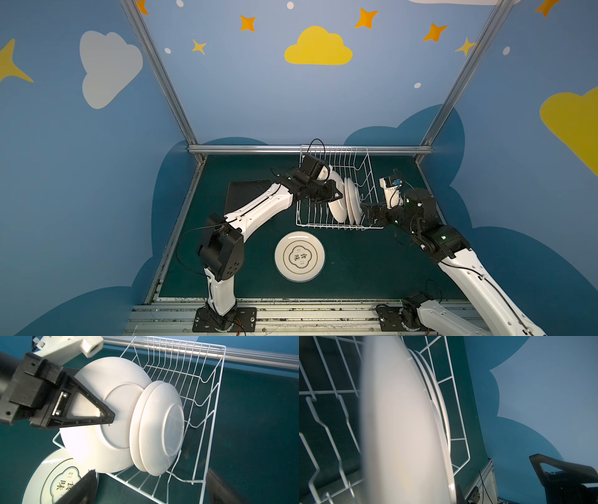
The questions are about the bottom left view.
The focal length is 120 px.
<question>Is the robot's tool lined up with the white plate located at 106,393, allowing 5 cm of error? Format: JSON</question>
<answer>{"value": false}</answer>
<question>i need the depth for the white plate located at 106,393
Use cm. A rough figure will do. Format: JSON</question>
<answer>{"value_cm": 18}</answer>
